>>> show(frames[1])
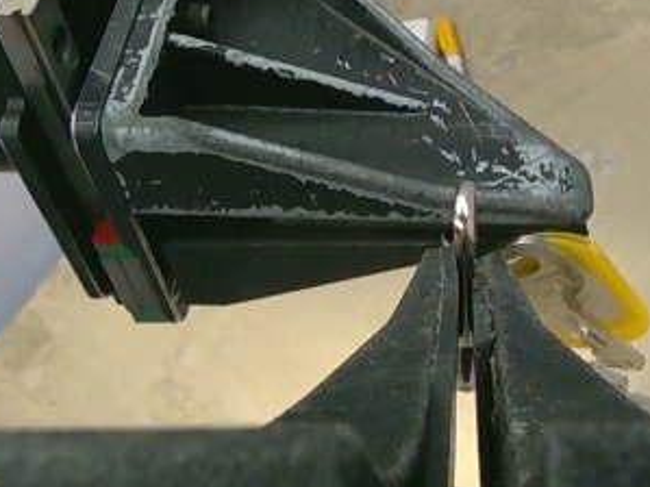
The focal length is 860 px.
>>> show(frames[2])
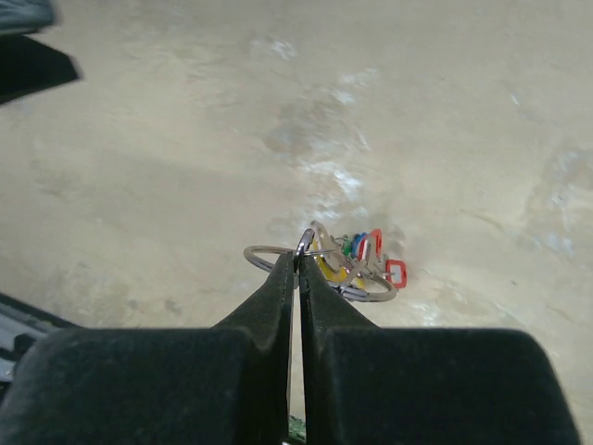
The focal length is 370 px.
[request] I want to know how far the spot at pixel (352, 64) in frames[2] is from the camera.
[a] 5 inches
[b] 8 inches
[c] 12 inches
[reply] c
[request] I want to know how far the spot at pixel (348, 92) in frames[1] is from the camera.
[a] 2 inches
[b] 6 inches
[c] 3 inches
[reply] b
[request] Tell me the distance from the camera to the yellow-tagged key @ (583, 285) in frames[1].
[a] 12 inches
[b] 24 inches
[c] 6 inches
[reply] c
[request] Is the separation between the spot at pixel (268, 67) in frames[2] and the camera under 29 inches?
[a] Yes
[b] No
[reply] a
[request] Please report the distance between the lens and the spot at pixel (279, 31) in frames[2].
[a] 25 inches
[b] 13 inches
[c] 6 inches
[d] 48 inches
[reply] b
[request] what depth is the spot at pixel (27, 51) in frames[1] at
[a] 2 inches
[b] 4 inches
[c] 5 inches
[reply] c
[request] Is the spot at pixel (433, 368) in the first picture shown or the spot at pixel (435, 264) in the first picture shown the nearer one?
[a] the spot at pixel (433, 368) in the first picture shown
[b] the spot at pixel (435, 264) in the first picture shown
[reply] a
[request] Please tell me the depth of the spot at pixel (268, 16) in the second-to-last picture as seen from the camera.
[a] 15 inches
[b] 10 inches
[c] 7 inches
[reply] c
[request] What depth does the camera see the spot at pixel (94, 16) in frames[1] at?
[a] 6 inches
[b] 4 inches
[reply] a
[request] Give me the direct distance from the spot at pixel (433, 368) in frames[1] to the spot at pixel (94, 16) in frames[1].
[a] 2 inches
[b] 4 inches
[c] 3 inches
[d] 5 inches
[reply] b
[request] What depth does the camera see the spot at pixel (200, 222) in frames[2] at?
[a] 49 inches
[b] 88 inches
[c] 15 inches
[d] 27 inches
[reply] c
